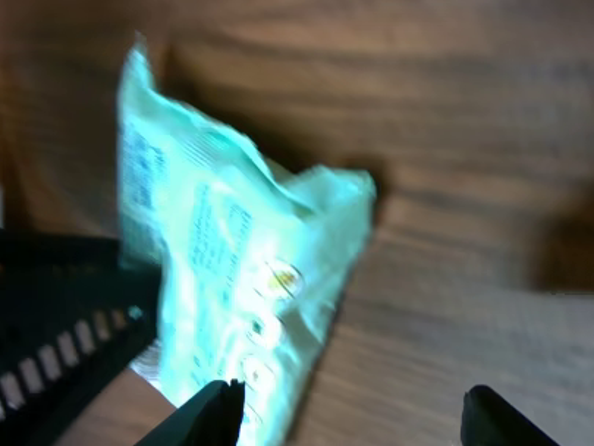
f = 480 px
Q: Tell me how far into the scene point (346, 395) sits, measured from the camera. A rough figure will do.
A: 6 in
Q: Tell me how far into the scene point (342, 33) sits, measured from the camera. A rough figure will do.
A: 4 in
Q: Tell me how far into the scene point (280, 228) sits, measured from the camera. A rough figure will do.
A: 4 in
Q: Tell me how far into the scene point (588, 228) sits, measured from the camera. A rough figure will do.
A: 4 in
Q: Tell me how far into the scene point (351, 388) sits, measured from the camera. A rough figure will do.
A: 6 in
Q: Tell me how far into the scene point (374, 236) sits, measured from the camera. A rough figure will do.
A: 5 in
